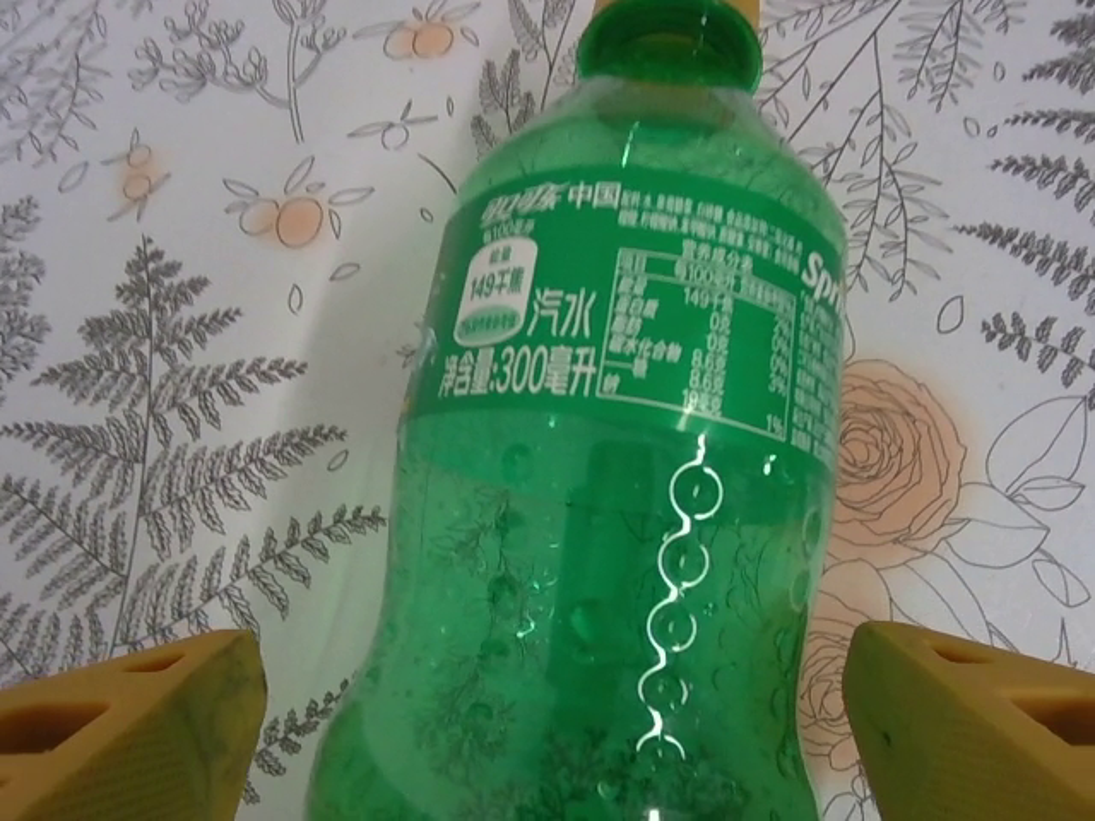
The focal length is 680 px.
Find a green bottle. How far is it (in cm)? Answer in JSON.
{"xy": [618, 515], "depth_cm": 7.1}
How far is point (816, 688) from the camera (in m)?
0.116
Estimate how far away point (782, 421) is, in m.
0.075
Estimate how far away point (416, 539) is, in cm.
8.2
